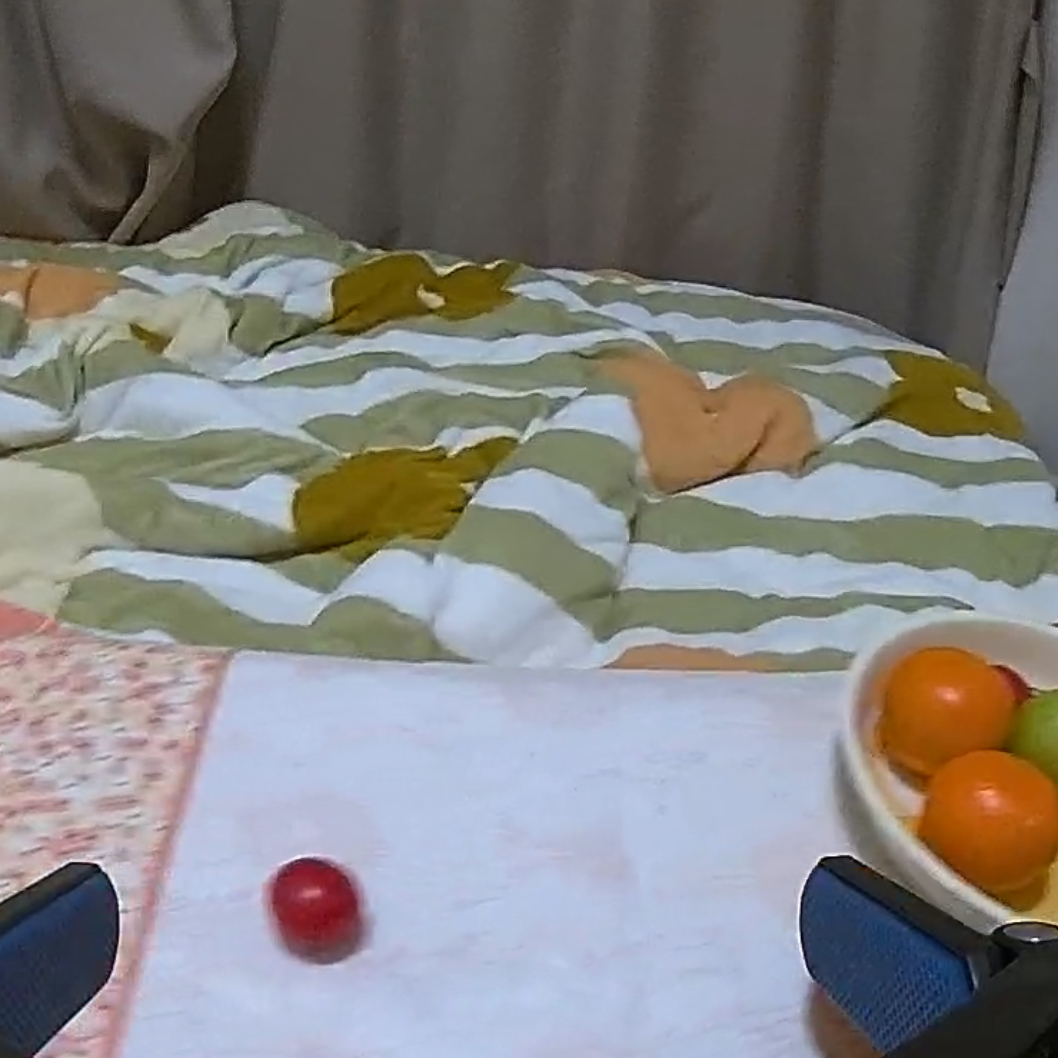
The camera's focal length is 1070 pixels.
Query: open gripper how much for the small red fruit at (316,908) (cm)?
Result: I'd say 3.2 centimeters.
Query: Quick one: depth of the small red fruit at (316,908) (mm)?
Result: Roughly 344 millimeters from the viewpoint.
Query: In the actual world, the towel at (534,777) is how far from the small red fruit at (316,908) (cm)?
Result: roughly 11.7 centimeters
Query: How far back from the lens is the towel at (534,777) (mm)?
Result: Somewhere near 426 millimeters.
